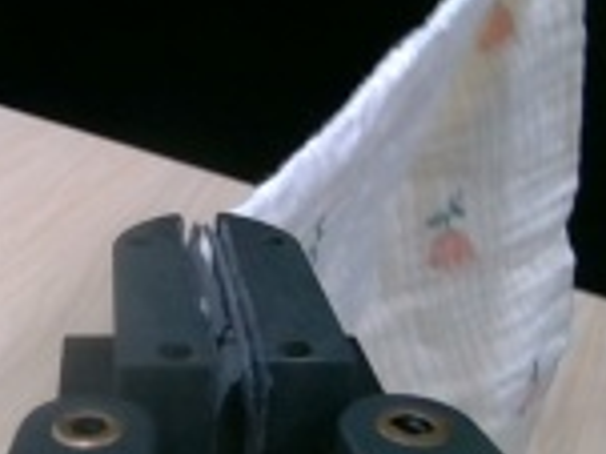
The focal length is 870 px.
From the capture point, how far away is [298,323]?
0.279 feet

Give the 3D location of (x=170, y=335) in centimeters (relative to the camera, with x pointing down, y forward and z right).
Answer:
(1.0, 8.3, -1.3)

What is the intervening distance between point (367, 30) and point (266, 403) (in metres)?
1.108

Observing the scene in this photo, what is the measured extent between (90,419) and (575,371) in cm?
54.3

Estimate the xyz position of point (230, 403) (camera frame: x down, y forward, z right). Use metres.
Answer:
(0.018, 0.088, -0.007)

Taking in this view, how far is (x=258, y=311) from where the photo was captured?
0.284ft

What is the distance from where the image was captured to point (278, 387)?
0.078 metres

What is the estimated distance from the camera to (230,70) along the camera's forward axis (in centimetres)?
121.3

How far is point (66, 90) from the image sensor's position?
1.292 meters

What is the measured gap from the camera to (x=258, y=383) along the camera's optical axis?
80 millimetres

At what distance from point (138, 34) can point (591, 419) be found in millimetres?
876

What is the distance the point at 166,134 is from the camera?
1.283 metres

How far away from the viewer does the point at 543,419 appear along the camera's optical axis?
532mm

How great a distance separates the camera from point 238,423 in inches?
3.46

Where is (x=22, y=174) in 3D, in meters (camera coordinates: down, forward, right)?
(-0.041, 0.664, -0.222)

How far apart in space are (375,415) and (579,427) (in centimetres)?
49.2
